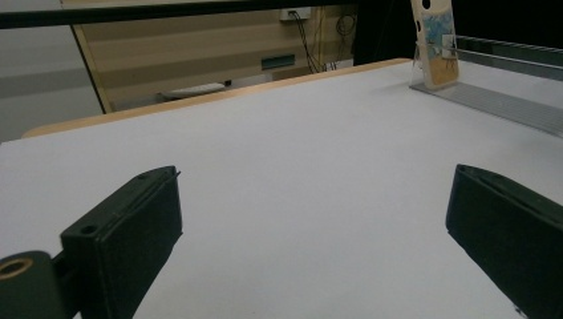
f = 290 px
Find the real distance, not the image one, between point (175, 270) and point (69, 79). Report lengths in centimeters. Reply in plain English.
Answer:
The Euclidean distance from point (175, 270) to point (69, 79) measures 134.7 cm.
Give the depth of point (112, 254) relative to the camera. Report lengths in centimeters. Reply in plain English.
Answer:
Looking through the camera, point (112, 254) is about 6.1 cm away.
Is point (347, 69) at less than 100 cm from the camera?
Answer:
yep
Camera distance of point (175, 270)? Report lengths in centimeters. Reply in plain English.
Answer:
In camera coordinates, point (175, 270) has a depth of 18.8 cm.
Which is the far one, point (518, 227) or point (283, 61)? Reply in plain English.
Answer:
Of point (518, 227) and point (283, 61), the one farther from the camera is point (283, 61).
